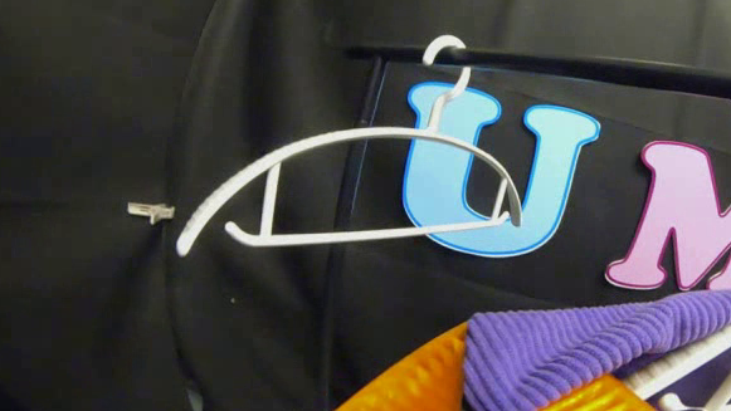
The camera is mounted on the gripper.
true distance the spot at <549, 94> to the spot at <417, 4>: 33.1 cm
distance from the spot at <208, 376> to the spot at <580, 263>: 101.1 cm
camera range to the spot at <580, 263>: 62.0 cm
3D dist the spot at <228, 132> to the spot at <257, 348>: 56.5 cm
